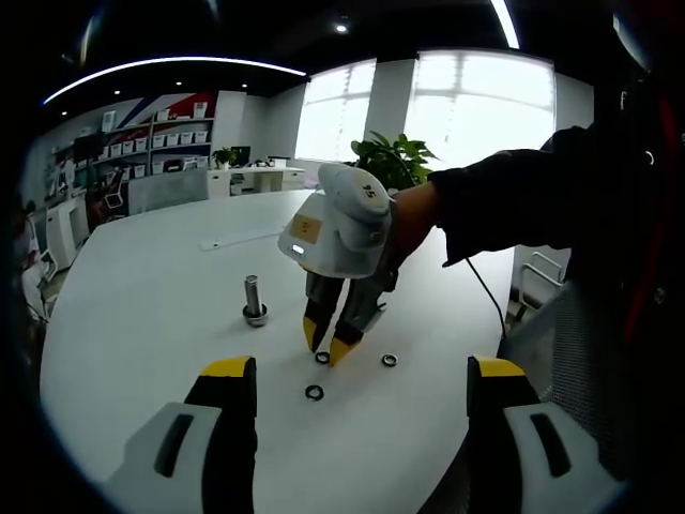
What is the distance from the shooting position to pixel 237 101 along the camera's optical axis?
320.2cm

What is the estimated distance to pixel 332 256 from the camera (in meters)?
0.137

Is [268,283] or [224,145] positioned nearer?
[268,283]

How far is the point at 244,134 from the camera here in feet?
12.293

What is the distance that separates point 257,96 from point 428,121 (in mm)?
3779

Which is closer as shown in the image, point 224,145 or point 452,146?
point 452,146

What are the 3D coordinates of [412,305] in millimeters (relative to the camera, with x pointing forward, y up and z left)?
(372, -75, -97)

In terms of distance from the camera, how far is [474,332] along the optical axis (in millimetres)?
322

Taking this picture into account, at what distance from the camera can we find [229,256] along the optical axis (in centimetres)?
42.8

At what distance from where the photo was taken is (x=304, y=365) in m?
0.231

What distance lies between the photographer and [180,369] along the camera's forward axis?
174mm

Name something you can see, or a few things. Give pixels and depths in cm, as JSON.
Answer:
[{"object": "upright bolt", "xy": [254, 301], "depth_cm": 26.0}]

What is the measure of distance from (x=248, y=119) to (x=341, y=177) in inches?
201.39

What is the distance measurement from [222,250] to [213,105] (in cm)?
450.1

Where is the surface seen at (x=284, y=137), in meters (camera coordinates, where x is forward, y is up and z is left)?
(3.734, 2.380, 1.373)

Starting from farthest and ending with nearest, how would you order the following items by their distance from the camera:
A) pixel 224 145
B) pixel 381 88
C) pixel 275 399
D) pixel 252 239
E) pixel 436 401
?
1. pixel 224 145
2. pixel 381 88
3. pixel 252 239
4. pixel 436 401
5. pixel 275 399

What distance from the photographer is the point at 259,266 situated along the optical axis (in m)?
0.416

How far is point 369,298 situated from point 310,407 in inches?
4.84
